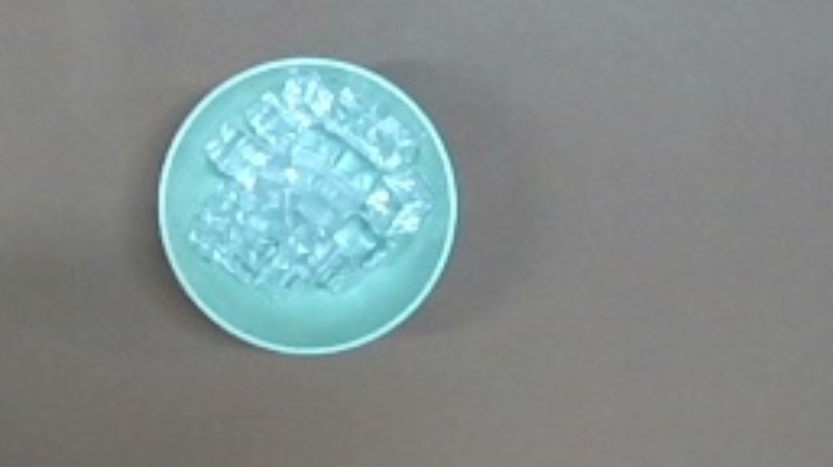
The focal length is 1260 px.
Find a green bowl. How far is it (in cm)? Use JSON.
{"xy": [309, 322], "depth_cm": 59.1}
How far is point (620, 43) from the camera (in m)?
0.603
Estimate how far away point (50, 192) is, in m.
0.618
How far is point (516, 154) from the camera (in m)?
0.613
